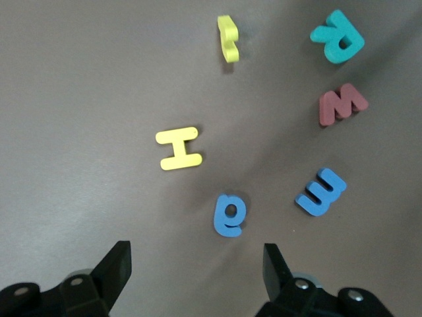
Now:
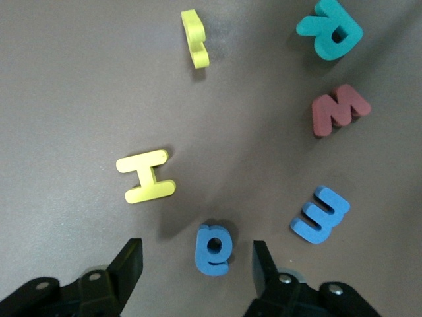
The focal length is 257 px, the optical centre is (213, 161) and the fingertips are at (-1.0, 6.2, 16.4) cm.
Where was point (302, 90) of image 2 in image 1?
[312, 86]
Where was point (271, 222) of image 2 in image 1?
[279, 195]
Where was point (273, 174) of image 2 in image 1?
[283, 155]
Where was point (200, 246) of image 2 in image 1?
[219, 210]
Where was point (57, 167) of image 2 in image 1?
[105, 137]
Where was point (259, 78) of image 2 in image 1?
[277, 74]
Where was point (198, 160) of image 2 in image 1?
[223, 138]
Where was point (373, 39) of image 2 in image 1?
[373, 48]
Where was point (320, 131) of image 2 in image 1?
[324, 121]
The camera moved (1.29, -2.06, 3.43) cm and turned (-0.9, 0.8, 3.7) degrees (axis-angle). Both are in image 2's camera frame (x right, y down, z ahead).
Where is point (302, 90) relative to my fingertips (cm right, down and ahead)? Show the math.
In image 1: (312, 86)
Lens distortion: small
With the camera's turn undone = (312, 86) rotated by (0.9, -0.8, -3.7) degrees = (303, 76)
Shift in y = 76 − 90 = -14 px
Pixels from centre = 76 − 161 = -85 px
Depth = (focal length × move down − pixels from centre × move ahead) / shift = (257 × (-2.06) − (-85) × 3.43) / (-14) = (-529.42 − (-291.55)) / (-14) = -237.87 / (-14) = 17.0 cm
Right of the camera ≈ 6.0 cm
Down from the camera ≈ -4.7 cm
From the fingertips = (right, down, depth) − fingertips = (6.0, -4.7, 17.0) − (-1.0, 6.2, 16.4) = (7.0, -10.9, 0.6) cm
If I closed now, would that point be between the fingertips? no
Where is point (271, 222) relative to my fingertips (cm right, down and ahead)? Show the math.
In image 1: (279, 195)
Lens distortion: small
With the camera's turn undone = (279, 195) rotated by (0.9, -0.8, -3.7) degrees = (277, 187)
Shift in y = 187 − 222 = -35 px
Pixels from centre = 187 − 161 = 26 px
Depth = (focal length × move down − pixels from centre × move ahead) / shift = (257 × (-2.06) − 26 × 3.43) / (-35) = (-529.42 − 89.18) / (-35) = -618.6 / (-35) = 17.7 cm
Right of the camera = (x − centre x) × depth / focal length = (271 − 213) × 17.7 / 257 = 4.0 cm
Down from the camera = (y − centre y) × depth / focal length = (222 − 161) × 17.7 / 257 = 4.2 cm
From the fingertips = (right, down, depth) − fingertips = (4.0, 4.2, 17.7) − (-1.0, 6.2, 16.4) = (5.0, -2.0, 1.3) cm
If I closed now, would that point be between the fingertips? no
